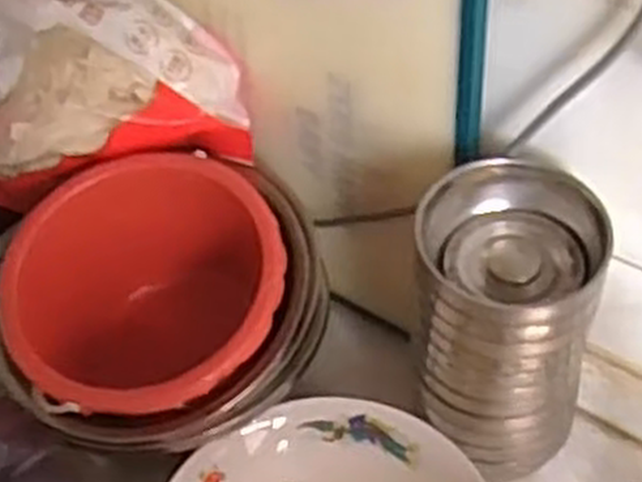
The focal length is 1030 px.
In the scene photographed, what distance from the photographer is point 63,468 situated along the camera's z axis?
709mm

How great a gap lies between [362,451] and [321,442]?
3.0 cm

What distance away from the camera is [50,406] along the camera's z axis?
68.9 centimetres

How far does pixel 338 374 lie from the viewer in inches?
33.43

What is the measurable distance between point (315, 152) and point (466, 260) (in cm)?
19.1

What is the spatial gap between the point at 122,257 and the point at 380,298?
0.21 m

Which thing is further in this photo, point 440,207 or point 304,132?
point 304,132

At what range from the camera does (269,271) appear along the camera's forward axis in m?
0.69

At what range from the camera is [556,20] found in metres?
0.61

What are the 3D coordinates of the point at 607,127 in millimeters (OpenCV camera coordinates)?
(172, -68, 611)

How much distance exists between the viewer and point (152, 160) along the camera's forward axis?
0.78 meters

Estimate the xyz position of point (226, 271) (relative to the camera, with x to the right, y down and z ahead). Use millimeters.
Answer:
(-77, 24, 848)

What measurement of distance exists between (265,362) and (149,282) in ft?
0.48

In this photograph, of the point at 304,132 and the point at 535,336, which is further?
the point at 304,132

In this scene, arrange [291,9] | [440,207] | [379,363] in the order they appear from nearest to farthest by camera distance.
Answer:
1. [440,207]
2. [291,9]
3. [379,363]

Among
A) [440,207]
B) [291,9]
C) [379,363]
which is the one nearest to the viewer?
[440,207]

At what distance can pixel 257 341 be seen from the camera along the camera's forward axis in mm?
691

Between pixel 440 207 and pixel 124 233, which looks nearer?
pixel 440 207

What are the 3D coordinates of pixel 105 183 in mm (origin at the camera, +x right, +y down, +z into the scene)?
(-159, -43, 762)

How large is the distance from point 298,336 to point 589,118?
0.850ft

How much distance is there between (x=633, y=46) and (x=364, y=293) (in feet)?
1.13

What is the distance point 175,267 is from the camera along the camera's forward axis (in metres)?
0.82

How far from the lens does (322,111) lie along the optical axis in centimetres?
76.3
